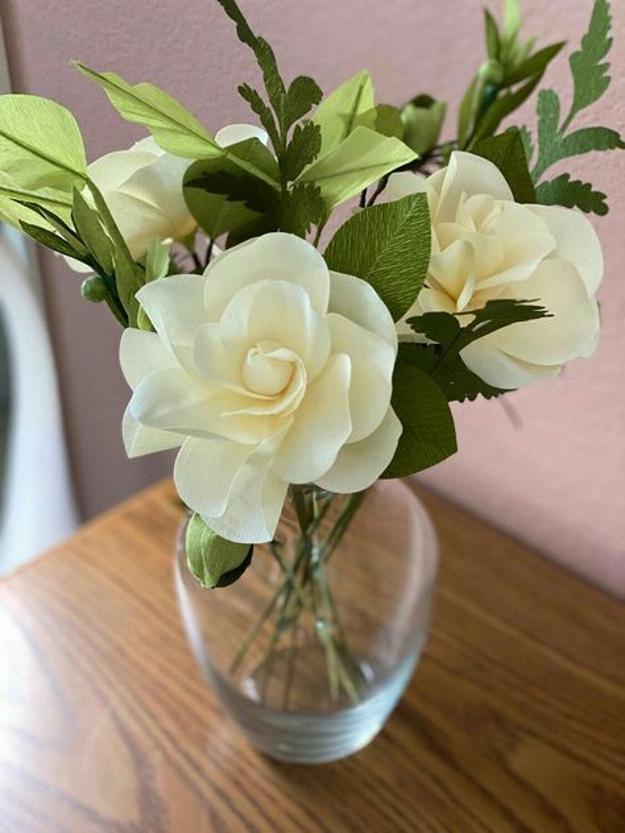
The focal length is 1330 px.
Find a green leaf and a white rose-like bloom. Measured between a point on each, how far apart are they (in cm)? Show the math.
Green leaf: pixel (156, 115), depth ≈ 50.7 cm
White rose-like bloom: pixel (263, 382), depth ≈ 49.5 cm
Difference in the image plane ≈ 11.0 cm
Depth difference = 50.7 - 49.5 = 1.2 cm
Distance = sqrt(difference in the image plane^2 + depth difference^2) = sqrt(11.0^2 + 1.2^2) = 11.1 cm
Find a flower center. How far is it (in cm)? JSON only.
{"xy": [267, 369], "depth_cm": 49.2}
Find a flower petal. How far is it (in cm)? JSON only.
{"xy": [364, 373], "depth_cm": 49.5}
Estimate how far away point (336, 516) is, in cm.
69.7
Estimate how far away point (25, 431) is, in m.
0.94
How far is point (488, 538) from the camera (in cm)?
96.0
